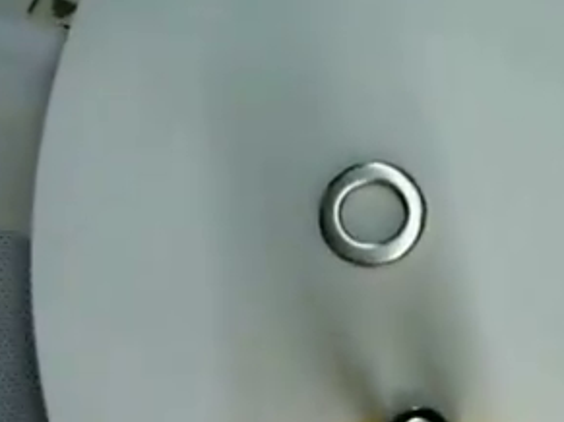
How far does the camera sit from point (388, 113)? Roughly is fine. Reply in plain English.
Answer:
Close to 142 mm.
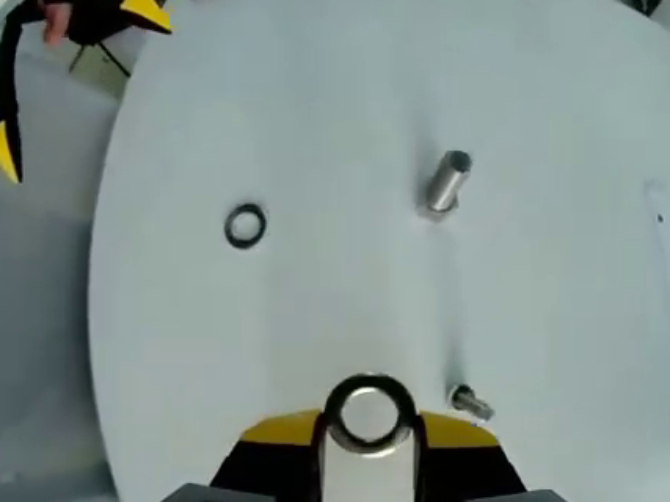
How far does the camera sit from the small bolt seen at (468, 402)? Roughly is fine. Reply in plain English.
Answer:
Close to 177 mm.
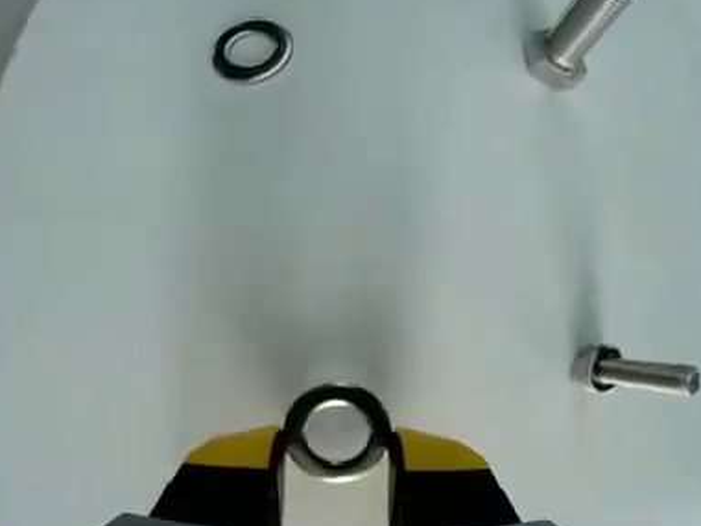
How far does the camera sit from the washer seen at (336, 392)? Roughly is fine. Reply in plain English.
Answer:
Close to 125 mm.
